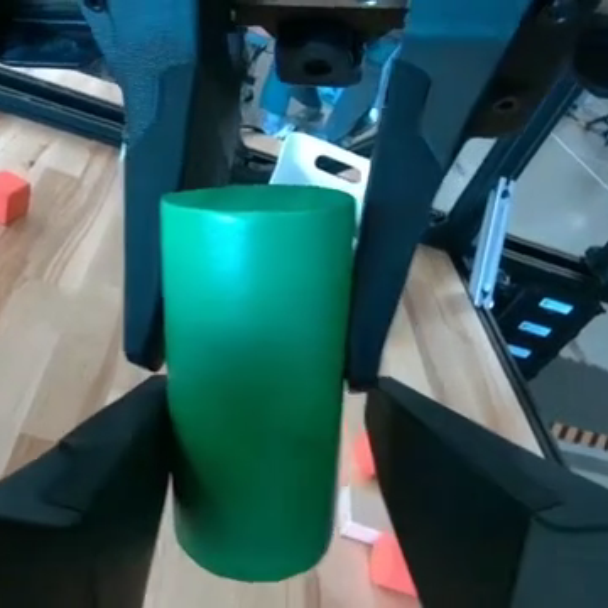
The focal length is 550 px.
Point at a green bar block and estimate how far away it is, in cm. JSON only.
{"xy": [257, 238], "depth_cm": 7.2}
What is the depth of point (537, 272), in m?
0.704
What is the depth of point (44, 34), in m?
0.151
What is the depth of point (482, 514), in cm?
6.8
